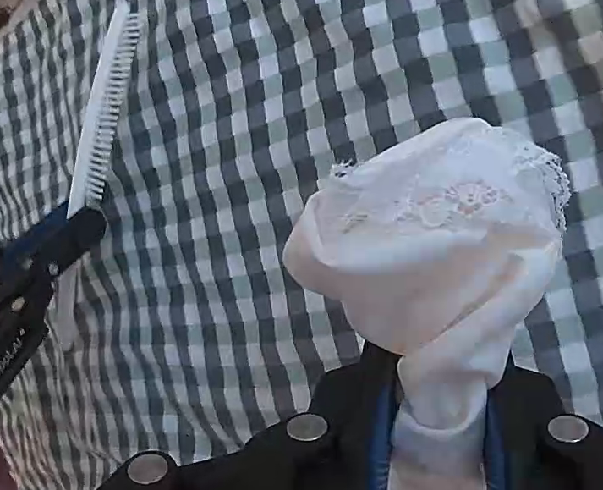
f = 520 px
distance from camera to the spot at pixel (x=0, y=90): 34.7 cm
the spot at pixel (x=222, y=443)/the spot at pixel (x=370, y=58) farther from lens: the spot at pixel (x=222, y=443)
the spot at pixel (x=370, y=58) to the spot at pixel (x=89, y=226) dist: 15.9 cm
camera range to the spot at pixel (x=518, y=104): 15.9 cm
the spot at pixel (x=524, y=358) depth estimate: 16.7 cm
